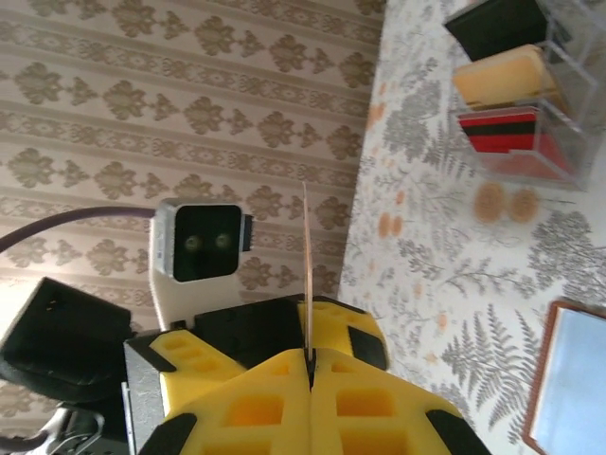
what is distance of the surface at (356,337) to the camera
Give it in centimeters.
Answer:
It's 17.8 cm away.
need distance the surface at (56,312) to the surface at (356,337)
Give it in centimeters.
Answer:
Just about 17.5 cm.
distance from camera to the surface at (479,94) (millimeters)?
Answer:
294 mm or so.
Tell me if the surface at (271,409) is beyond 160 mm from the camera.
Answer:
nope
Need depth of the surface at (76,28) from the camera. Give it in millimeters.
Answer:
I'd say 615 mm.
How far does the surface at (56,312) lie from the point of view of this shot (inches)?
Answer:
Approximately 8.4 in.
